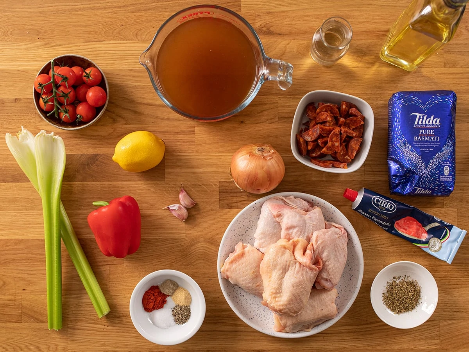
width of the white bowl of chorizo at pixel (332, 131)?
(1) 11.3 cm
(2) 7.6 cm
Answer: 1
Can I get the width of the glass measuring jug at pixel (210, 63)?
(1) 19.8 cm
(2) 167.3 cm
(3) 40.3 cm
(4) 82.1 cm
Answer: 1
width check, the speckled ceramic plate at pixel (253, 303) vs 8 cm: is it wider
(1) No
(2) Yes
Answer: 2
